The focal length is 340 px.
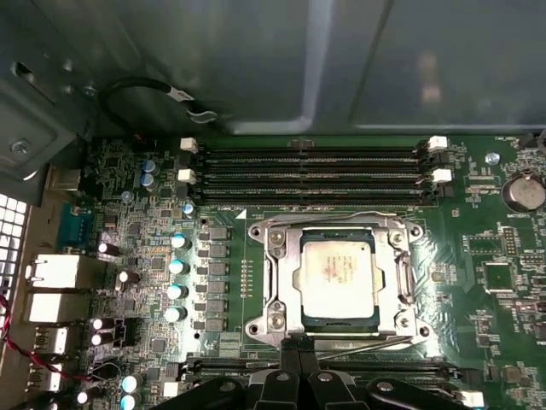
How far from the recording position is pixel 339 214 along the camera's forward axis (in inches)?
7.96

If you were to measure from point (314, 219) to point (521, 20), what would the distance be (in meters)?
0.13

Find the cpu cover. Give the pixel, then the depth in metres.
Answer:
[286,257], 0.192 metres

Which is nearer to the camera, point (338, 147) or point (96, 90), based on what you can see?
point (96, 90)

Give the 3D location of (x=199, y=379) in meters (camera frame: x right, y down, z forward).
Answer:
(-0.038, 0.089, 0.176)

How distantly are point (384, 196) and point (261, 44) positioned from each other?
11.1 cm

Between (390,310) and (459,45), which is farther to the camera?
(390,310)

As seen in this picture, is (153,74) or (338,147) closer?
(153,74)

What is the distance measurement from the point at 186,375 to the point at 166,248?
0.07 metres

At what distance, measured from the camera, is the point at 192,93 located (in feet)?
0.60

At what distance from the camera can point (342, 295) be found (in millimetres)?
185

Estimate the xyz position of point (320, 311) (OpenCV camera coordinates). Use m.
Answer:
(0.026, 0.055, 0.183)

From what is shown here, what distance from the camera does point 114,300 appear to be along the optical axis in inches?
7.75

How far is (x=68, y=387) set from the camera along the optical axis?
0.18 m

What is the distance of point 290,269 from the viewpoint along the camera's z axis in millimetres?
190

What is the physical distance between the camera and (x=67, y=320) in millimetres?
175

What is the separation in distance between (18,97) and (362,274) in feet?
0.59

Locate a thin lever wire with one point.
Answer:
[377, 346]

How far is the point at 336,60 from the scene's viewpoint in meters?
0.15
